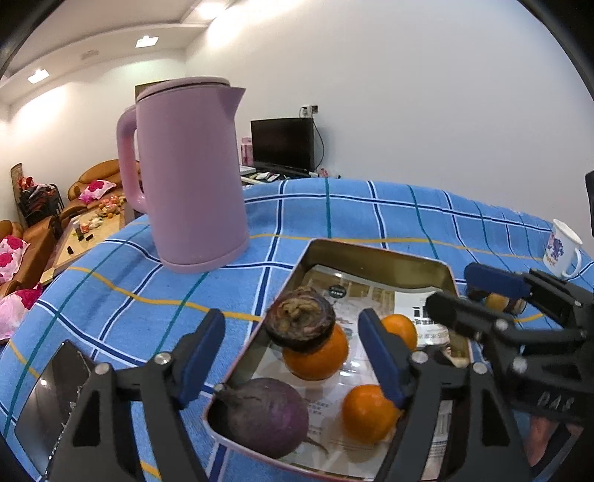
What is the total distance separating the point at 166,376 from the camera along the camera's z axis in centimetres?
6.4

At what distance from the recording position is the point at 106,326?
17.0 centimetres

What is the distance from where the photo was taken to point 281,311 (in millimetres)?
132

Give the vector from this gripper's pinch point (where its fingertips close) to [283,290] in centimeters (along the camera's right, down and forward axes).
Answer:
(-0.6, -0.7, 3.9)

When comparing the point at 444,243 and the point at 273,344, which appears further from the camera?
the point at 444,243

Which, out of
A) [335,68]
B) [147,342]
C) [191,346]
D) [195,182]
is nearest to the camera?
[191,346]

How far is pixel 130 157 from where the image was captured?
9.46 inches

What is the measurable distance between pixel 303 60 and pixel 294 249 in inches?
75.93

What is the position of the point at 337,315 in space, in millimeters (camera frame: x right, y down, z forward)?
(43, 58, 203)

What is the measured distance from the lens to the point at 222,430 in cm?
8.5

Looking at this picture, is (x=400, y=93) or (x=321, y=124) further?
(x=321, y=124)

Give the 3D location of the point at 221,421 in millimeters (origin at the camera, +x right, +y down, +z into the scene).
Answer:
(-36, 86, 88)

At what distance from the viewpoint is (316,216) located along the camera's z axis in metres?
0.34

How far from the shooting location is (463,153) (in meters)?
0.94

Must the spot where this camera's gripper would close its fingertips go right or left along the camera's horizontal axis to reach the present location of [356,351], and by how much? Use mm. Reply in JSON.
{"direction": "right", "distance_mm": 54}

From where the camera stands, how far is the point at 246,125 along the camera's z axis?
2.21 metres

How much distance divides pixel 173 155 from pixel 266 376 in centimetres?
22.3

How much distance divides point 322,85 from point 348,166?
2.304 feet

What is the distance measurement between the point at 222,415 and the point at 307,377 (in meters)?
0.07

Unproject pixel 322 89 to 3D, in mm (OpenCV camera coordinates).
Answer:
(240, -1277, 1418)

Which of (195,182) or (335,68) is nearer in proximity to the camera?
(195,182)

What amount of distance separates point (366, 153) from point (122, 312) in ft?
5.31

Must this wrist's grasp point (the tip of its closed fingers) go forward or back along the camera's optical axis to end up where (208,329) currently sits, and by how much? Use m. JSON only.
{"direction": "back", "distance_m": 0.038}

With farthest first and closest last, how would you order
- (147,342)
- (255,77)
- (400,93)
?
(255,77)
(400,93)
(147,342)

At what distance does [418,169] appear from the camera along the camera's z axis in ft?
3.94

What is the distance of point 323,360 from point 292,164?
6.092 ft

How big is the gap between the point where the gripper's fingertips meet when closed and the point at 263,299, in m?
0.10
